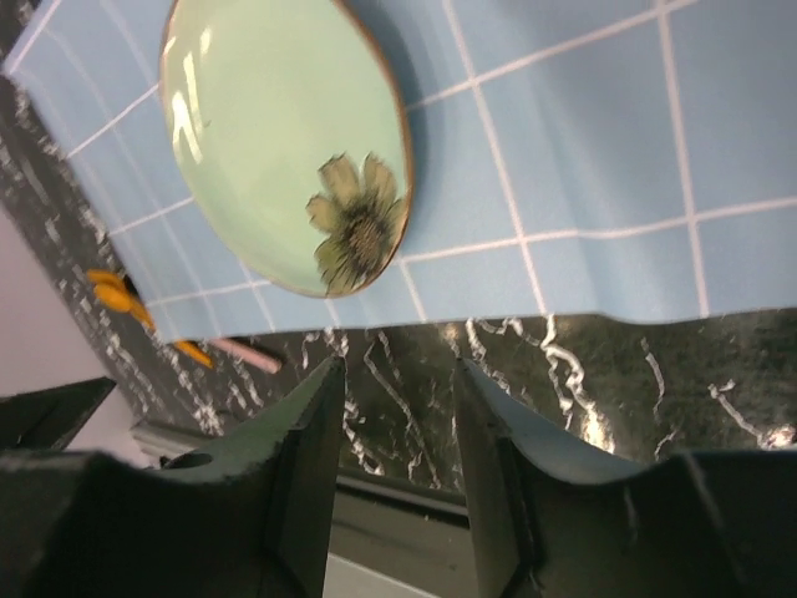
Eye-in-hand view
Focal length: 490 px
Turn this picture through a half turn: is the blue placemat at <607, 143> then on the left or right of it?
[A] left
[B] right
[A]
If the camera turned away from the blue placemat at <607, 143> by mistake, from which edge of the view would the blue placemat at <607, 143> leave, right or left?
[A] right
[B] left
[A]
